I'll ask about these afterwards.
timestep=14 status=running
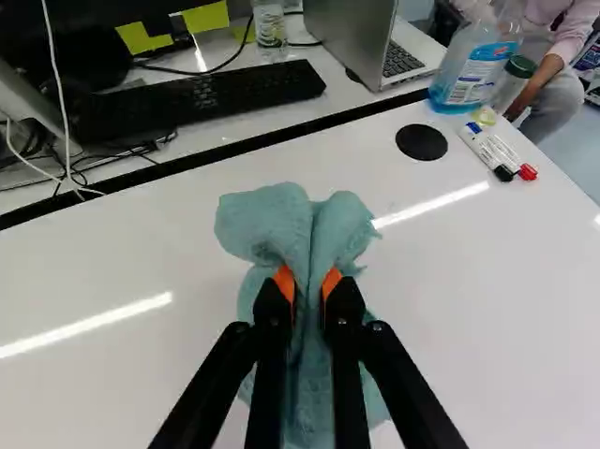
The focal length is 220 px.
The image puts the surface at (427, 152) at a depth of 15 inches.
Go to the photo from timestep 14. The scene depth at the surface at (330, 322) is 5 inches.
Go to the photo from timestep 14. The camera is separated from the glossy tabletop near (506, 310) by 11 inches.
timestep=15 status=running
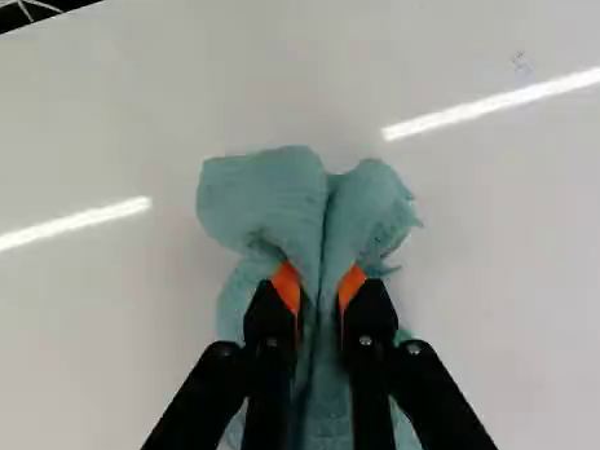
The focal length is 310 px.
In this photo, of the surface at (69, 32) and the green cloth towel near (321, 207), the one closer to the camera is the green cloth towel near (321, 207).
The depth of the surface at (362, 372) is 4 inches.
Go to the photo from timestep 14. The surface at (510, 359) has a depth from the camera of 10 inches.
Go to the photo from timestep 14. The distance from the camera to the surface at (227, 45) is 21 inches.
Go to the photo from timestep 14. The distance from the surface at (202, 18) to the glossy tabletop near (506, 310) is 26 inches.
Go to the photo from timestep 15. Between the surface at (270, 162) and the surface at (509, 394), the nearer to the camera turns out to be the surface at (270, 162).
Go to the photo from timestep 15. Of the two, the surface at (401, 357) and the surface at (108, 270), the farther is the surface at (108, 270).
